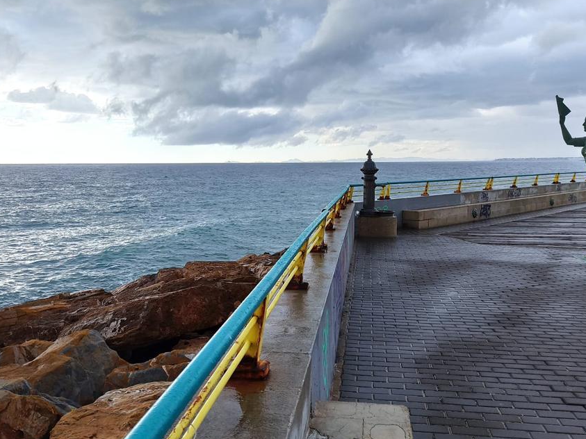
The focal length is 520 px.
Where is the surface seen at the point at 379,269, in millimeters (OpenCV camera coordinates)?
(1725, 998, 10417)

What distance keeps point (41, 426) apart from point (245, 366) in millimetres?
2693

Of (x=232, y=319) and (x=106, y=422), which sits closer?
(x=232, y=319)

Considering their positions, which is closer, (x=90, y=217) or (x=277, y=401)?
(x=277, y=401)

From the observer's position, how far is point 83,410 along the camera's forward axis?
415 cm

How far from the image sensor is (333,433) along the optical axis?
3362 millimetres

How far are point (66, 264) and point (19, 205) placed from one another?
48.3 metres

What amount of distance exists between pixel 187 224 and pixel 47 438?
4500 centimetres

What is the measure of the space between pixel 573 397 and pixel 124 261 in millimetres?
29246

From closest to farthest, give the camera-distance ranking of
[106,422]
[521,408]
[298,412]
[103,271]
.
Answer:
[298,412]
[106,422]
[521,408]
[103,271]

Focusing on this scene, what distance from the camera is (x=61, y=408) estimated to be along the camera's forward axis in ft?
16.7

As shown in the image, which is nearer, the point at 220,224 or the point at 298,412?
the point at 298,412

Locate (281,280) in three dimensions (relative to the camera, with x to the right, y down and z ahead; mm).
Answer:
(-86, 464, 3888)

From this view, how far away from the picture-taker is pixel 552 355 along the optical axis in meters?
5.90

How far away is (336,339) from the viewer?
5839 mm

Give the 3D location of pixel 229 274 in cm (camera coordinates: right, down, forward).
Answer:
(-142, 124, 1149)

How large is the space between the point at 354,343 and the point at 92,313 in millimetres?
6119

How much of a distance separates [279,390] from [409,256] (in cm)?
935

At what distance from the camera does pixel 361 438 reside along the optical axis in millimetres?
3297

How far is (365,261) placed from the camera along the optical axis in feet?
36.7

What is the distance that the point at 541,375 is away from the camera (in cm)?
537

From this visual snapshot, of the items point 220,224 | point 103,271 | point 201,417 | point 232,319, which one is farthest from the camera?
point 220,224

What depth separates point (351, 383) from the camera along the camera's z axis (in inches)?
203
